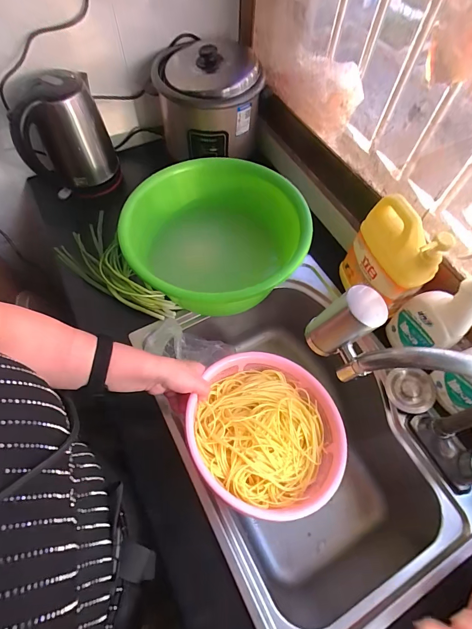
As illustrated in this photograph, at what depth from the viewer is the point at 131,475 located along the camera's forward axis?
1.815 ft

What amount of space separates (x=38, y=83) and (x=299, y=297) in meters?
0.631

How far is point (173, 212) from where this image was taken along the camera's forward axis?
0.723m

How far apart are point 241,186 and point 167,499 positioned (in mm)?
599

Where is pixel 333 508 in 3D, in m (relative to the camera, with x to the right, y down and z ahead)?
(0.206, 0.410, 0.698)

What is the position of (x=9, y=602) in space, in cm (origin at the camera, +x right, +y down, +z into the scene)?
(-11.8, 15.0, 17.2)

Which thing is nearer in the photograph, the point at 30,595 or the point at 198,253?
the point at 30,595

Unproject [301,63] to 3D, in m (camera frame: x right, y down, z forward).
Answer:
(0.130, -0.501, 0.659)

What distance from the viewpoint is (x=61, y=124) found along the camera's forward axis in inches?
25.17

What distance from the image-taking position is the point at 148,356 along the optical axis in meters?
0.475

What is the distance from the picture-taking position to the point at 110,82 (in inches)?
27.77

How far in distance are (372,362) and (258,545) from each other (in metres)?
0.479

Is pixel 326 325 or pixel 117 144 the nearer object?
pixel 326 325

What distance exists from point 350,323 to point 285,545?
1.708ft

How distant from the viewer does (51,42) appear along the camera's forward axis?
0.610 meters

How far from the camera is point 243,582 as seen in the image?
48.2cm

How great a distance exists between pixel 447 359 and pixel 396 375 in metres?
0.267

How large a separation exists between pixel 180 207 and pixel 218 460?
51.1 cm

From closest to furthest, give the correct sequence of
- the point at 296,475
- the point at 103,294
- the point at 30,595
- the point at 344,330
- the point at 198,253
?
the point at 30,595, the point at 344,330, the point at 296,475, the point at 103,294, the point at 198,253

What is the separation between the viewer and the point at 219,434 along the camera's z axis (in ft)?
1.705

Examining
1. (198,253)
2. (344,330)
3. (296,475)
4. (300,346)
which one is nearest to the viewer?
(344,330)

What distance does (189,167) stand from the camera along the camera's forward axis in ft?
2.182

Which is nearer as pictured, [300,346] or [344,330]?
[344,330]
